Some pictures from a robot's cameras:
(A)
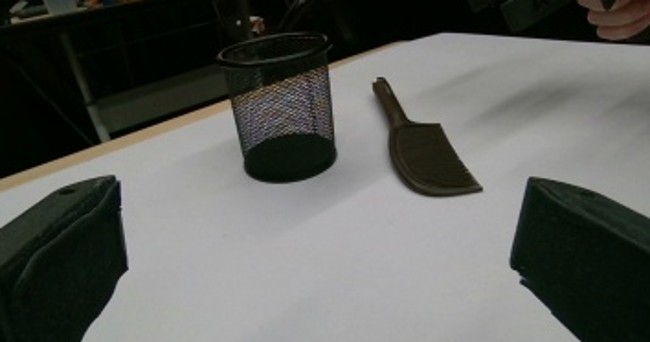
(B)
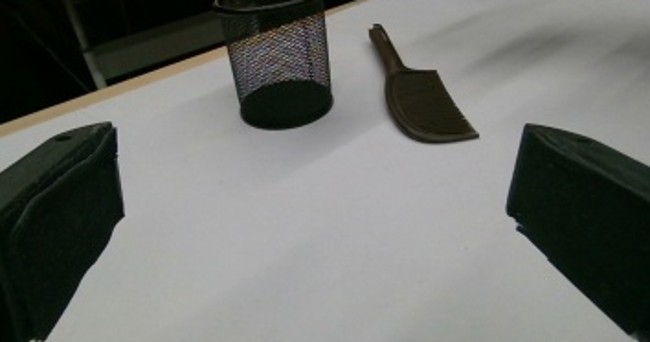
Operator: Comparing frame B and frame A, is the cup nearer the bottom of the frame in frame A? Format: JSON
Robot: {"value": "yes"}
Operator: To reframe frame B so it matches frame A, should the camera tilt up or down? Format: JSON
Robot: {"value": "up"}
